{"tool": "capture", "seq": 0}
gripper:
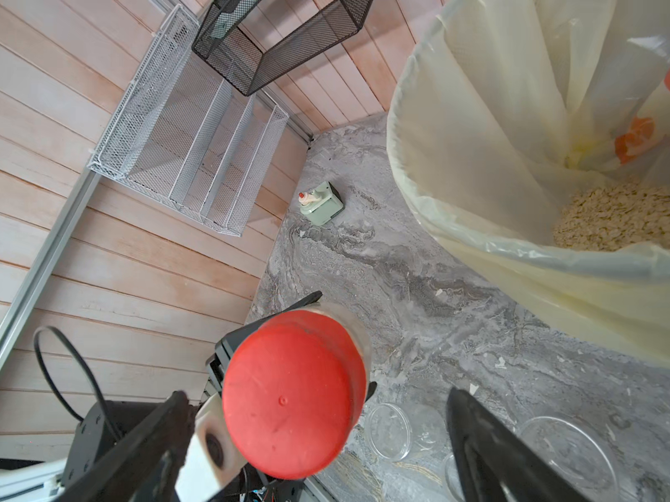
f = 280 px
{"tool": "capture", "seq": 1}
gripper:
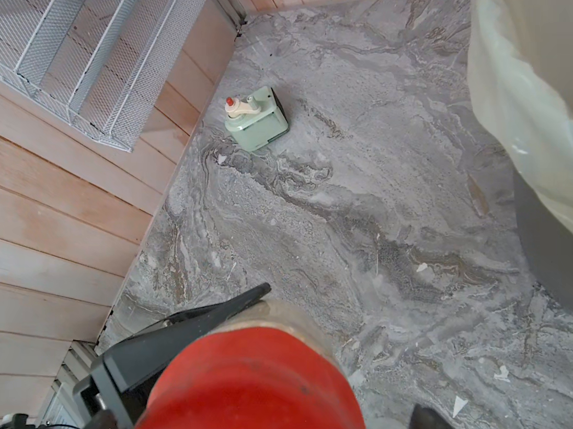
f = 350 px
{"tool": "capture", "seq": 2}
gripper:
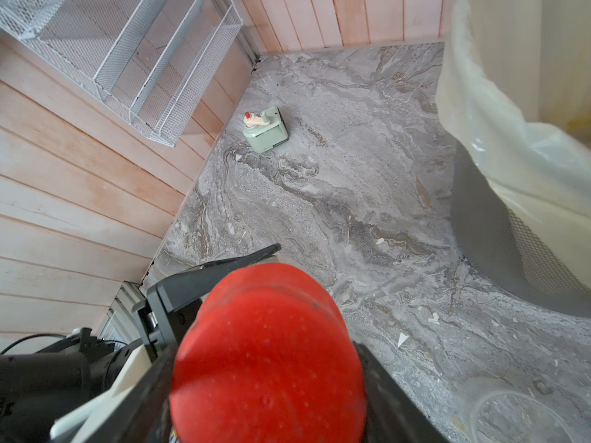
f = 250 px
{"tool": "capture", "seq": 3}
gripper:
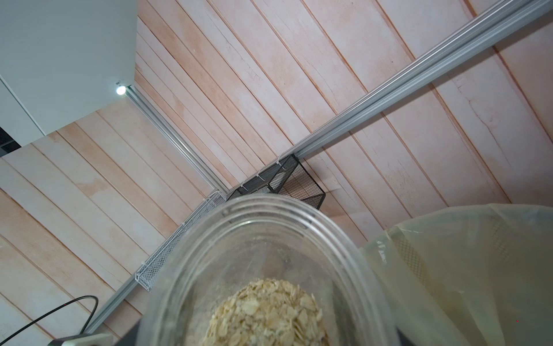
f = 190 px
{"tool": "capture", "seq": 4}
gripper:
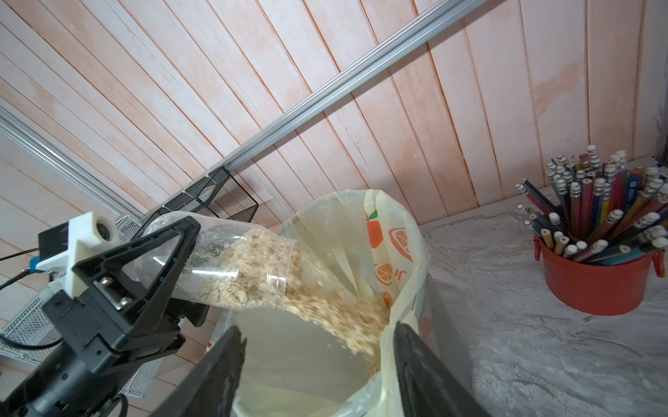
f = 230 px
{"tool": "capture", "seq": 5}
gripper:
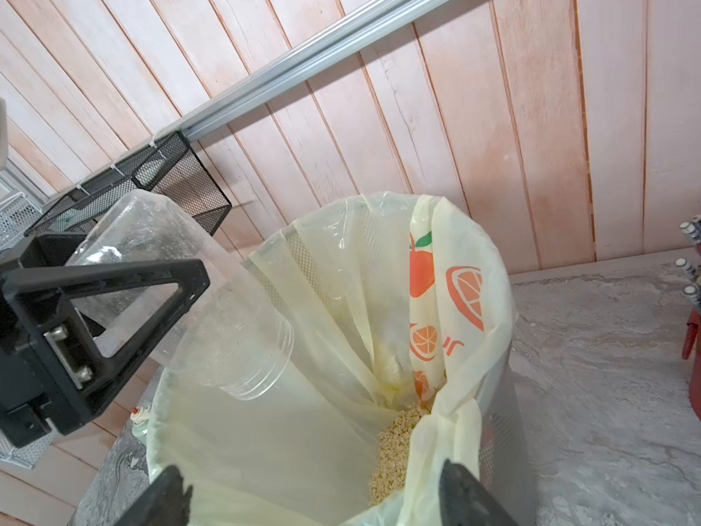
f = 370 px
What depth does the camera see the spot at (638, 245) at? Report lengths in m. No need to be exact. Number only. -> 0.53
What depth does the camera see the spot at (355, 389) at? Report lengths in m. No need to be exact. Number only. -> 0.41
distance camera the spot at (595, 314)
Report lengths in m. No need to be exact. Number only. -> 0.47
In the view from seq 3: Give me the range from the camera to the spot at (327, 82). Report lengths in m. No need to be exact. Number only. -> 0.38
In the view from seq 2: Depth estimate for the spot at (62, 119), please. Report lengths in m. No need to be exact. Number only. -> 0.44
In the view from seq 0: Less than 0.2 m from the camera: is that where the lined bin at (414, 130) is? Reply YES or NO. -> NO
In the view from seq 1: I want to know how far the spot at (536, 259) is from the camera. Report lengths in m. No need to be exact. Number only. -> 0.35
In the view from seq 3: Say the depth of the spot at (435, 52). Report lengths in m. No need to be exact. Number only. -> 0.26
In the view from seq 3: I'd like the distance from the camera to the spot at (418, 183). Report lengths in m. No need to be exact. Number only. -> 0.40
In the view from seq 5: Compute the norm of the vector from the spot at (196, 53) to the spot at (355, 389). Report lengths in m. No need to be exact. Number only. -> 0.45
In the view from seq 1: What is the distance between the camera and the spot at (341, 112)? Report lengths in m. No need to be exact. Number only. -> 0.54
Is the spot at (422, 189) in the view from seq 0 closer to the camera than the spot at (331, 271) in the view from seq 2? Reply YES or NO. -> YES
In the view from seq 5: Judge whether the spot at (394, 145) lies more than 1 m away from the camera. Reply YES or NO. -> NO
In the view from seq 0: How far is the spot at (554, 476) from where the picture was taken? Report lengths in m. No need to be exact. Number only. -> 0.06
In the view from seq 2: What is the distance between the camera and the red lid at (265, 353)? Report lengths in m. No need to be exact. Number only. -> 0.08
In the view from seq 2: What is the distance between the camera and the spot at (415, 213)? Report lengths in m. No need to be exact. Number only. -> 0.41
